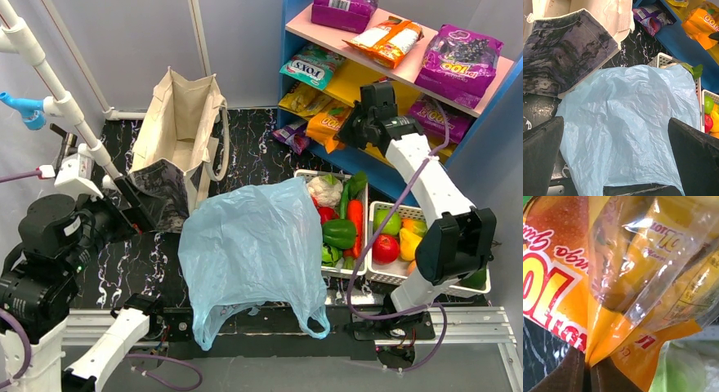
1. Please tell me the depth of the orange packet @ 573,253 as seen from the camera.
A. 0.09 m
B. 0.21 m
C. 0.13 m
C
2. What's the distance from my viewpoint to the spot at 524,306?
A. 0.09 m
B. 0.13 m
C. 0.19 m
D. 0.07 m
B
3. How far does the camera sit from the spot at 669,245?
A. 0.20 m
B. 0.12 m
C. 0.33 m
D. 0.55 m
B
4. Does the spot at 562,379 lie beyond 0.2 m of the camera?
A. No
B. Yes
A
